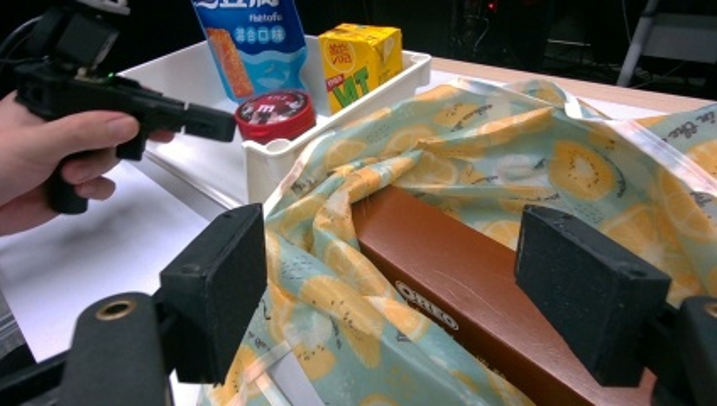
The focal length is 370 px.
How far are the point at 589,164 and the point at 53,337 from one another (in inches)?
14.42

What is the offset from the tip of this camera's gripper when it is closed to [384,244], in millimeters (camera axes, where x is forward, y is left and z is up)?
(89, -6, -16)

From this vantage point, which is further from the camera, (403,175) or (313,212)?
(403,175)

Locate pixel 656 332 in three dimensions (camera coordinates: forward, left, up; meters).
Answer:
(0.063, -0.052, -0.023)

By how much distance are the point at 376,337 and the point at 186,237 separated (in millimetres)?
221

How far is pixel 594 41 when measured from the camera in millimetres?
1776

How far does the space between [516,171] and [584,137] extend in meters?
0.059

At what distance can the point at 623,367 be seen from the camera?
0.069 meters

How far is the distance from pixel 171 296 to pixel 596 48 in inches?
88.05

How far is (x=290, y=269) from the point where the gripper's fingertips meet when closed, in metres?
0.079

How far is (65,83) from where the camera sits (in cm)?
23.2

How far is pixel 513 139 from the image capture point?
0.246 m

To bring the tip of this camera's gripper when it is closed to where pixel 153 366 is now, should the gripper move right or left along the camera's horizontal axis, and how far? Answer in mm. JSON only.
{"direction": "left", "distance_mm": 36}

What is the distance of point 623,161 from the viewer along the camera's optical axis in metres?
0.192

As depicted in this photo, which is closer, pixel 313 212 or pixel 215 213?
pixel 313 212

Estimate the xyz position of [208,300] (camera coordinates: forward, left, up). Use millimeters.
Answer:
(65, 27, -17)

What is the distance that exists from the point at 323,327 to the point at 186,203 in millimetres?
224

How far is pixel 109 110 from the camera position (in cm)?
25.1

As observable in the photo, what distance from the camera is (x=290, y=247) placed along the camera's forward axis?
0.187 metres

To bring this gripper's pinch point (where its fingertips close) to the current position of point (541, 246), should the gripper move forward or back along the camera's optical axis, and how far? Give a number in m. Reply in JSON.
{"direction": "back", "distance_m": 0.024}

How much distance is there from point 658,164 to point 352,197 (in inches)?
5.60

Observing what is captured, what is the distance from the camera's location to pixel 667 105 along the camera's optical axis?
15.71 inches

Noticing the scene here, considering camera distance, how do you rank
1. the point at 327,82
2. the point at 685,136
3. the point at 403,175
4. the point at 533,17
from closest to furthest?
the point at 685,136
the point at 403,175
the point at 327,82
the point at 533,17

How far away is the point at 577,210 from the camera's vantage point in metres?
0.224

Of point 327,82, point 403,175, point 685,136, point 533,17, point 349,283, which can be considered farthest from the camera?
point 533,17

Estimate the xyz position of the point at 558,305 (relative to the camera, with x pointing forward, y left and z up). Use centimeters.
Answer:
(8.3, -4.6, -2.3)

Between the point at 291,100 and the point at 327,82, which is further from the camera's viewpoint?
the point at 327,82
